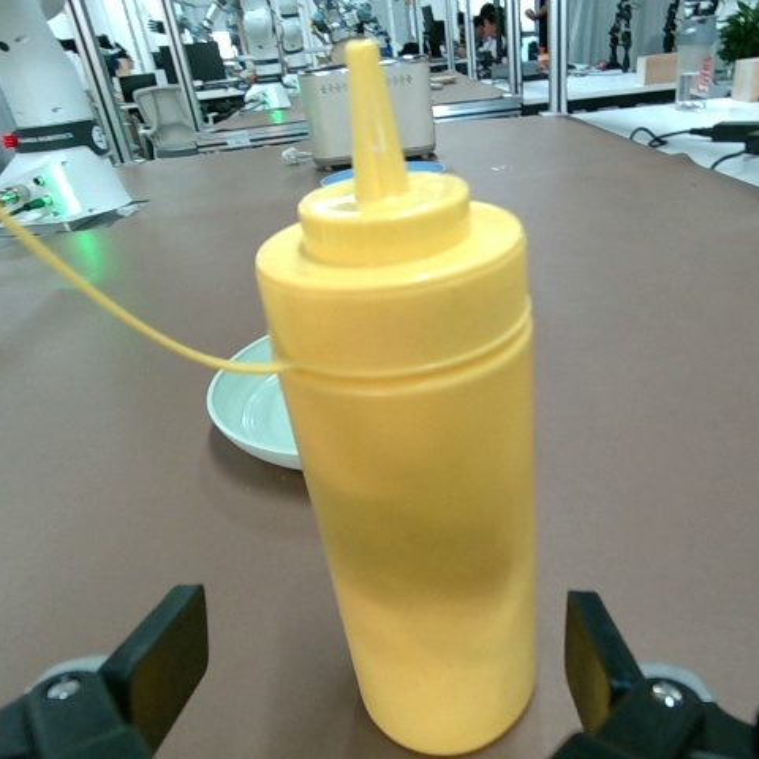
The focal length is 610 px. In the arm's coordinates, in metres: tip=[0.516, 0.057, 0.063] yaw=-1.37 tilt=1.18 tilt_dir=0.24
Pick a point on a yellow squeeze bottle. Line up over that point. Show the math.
Yellow squeeze bottle: at (405, 460)
Where the gripper would land: (392, 605)
Error right in the picture ≈ 0.010 m
Error up in the picture ≈ -0.005 m, ignoring height (the point only appears above the landing spot because of the viewpoint)
Picture right, in the arm's axes = (cos(yaw), sin(yaw)) = (cos(-1.37), sin(-1.37)) = (0.199, -0.980)
Picture up, in the arm's axes = (-sin(yaw), cos(yaw)) = (0.980, 0.199)
Move = error right * picture right + error up * picture up = 0.010 * (0.199, -0.980) + (-0.005) * (0.980, 0.199) = (-0.003, -0.011) m
Target = tip + move = (0.516, 0.057) + (-0.003, -0.011) = (0.513, 0.046) m
Length of the move = sqrt((-0.003)^2 + (-0.011)^2) = 0.011 m
Lined up to begin with (within 0.02 m)? 0.011 < 0.02, so yes
